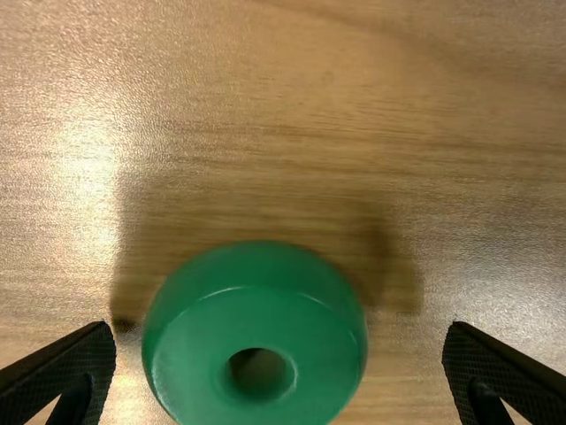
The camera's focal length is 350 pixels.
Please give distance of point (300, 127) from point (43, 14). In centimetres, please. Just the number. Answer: 6.1
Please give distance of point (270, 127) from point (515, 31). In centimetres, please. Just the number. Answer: 6.0
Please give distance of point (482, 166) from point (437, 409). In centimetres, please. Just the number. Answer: 8.8
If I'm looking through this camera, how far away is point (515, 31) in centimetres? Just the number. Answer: 7.8
